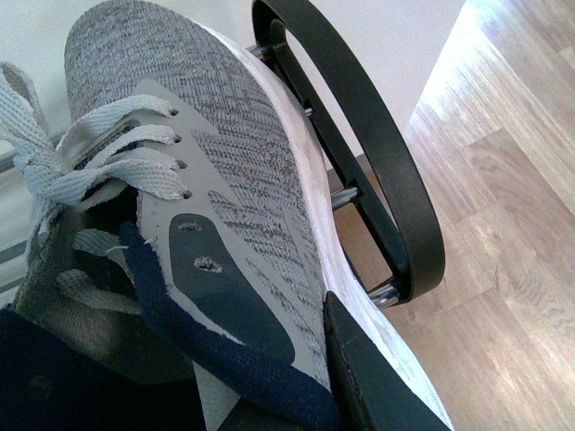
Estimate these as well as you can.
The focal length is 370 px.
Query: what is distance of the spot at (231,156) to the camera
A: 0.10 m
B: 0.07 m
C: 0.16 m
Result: A: 0.10 m
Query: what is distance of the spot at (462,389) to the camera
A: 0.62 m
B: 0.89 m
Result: A: 0.62 m
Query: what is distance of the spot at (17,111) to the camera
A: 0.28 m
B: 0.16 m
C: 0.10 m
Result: C: 0.10 m
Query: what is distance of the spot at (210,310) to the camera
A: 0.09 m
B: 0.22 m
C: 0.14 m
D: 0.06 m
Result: D: 0.06 m
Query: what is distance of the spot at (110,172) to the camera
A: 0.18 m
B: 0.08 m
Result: B: 0.08 m
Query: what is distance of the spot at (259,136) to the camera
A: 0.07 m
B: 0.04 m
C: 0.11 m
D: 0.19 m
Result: C: 0.11 m
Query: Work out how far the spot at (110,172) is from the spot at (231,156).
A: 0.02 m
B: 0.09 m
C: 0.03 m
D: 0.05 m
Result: C: 0.03 m
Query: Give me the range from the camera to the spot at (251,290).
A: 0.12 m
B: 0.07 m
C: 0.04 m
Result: B: 0.07 m
